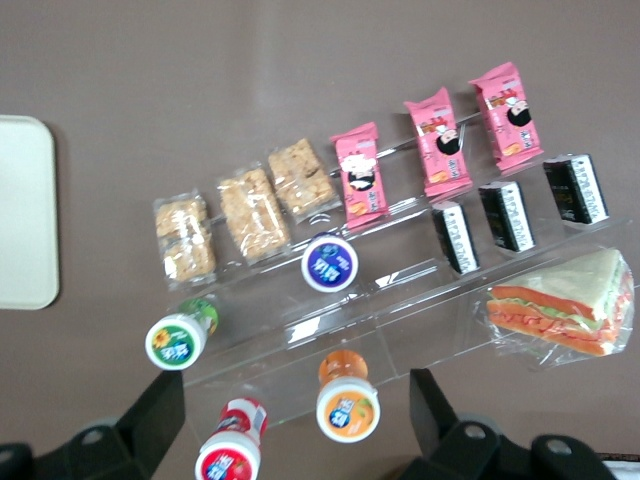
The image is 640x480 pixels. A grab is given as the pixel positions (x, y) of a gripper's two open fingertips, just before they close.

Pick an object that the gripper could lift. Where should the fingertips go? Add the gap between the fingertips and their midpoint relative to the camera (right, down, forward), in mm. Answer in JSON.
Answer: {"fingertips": [[293, 264], [363, 253]], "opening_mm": 75, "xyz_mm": [4, 20, 407]}

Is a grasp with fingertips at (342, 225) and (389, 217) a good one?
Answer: No

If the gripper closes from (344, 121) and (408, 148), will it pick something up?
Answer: No

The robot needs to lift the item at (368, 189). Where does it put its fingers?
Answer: [[332, 183], [384, 172]]

